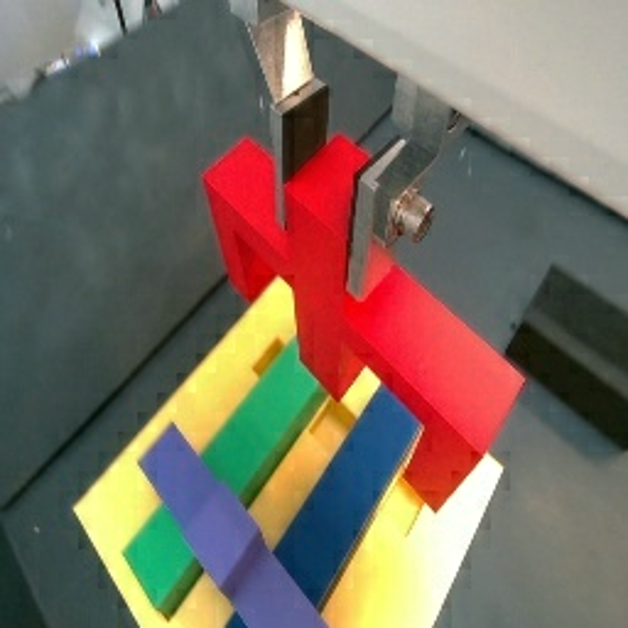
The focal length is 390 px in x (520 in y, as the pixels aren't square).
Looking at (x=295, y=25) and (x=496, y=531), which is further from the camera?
(x=496, y=531)

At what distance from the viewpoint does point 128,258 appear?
0.38 metres

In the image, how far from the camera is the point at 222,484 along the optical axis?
215 mm

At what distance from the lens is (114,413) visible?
37.7 centimetres

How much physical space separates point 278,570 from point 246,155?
17.8 centimetres

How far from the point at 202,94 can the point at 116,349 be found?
22.3cm

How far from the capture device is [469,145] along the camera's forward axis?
544mm

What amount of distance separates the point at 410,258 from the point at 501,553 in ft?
0.81

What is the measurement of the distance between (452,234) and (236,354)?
29.2 cm

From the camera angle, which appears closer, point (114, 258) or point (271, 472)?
point (271, 472)

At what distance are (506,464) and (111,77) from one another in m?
0.46

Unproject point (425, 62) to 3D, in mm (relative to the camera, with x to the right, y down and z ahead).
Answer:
(21, -34, 69)

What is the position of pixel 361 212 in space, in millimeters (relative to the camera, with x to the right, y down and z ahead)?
(17, -24, 118)

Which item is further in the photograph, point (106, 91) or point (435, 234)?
point (435, 234)

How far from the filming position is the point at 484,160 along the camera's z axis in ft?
1.74

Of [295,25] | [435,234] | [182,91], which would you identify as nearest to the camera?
[295,25]

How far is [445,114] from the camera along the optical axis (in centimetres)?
9.6

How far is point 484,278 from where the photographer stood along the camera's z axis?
17.29 inches

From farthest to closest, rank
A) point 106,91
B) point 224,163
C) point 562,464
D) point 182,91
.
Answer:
point 182,91 > point 106,91 > point 562,464 > point 224,163

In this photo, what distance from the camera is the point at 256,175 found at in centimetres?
19.8

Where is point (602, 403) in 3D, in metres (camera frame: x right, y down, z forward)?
(0.265, 0.058, 0.341)

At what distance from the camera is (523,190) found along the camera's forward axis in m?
0.50

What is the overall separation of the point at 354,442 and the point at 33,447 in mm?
291
